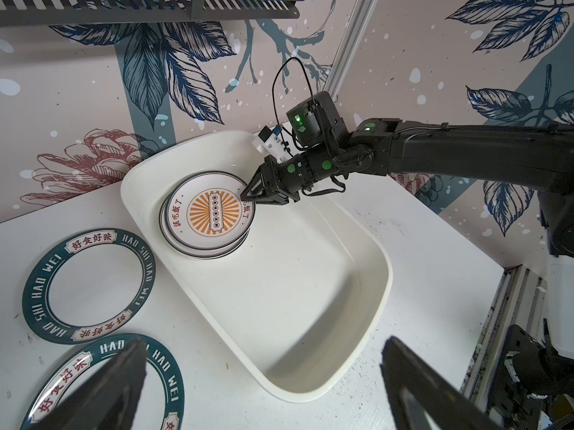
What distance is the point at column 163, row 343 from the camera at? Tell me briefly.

Somewhere near 359 mm.

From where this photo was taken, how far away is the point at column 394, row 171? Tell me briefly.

It's about 356 mm away.

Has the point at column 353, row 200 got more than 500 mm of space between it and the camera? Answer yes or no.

yes

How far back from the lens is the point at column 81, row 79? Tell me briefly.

357 mm or so.

